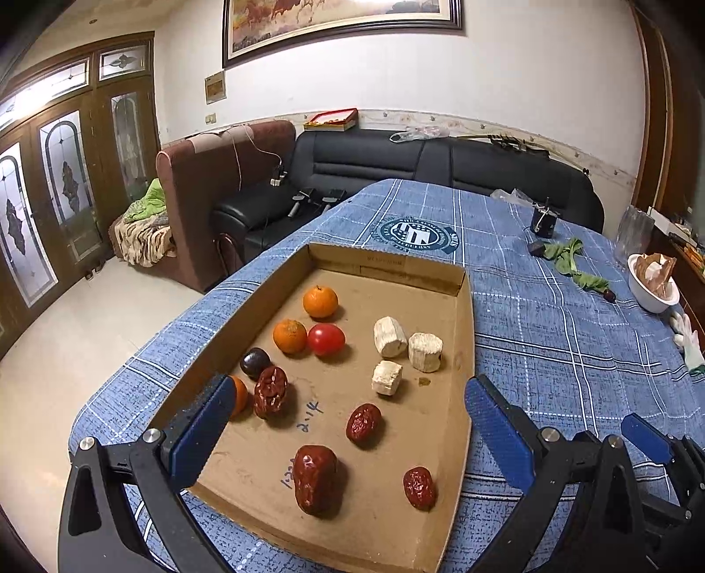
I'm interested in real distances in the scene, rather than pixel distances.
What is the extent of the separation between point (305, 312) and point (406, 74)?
5.446 ft

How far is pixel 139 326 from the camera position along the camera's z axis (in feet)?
4.363

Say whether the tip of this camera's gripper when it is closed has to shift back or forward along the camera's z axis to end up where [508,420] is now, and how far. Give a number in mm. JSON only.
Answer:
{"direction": "back", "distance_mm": 60}

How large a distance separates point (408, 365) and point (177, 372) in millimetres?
222

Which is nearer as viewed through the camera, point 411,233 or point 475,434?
point 475,434

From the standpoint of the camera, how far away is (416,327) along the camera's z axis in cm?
27.5

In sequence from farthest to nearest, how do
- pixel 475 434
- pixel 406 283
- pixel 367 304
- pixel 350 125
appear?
pixel 350 125 > pixel 406 283 > pixel 367 304 > pixel 475 434

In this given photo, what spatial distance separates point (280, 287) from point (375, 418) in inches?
7.28

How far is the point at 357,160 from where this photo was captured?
138.6cm

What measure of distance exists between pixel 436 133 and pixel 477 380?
1.490 m

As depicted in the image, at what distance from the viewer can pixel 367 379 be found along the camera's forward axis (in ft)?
0.734

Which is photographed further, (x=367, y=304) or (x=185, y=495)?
(x=367, y=304)

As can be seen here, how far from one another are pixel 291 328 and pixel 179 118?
323.8 cm

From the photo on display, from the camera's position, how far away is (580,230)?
1.683ft

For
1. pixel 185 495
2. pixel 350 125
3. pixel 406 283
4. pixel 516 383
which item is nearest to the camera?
pixel 185 495

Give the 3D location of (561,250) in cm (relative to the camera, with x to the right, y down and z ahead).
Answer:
(41.0, -9.1, 40.6)

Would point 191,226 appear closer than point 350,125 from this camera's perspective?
Yes

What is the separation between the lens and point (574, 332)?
0.257 meters

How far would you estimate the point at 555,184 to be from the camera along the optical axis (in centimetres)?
99.0

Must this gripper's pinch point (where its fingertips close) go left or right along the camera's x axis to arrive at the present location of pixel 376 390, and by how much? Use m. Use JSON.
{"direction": "right", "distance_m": 0.021}

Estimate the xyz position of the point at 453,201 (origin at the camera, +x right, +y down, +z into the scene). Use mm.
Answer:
(251, -234, 601)

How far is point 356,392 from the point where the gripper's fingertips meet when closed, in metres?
0.094

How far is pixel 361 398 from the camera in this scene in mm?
208

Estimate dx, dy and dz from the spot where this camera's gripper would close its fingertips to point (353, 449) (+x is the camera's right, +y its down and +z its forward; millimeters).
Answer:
(2, 75, 43)

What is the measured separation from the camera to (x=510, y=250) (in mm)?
415

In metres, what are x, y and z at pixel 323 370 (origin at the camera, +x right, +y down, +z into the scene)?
(-0.024, 0.065, 0.230)

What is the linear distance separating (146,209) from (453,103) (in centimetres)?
238.1
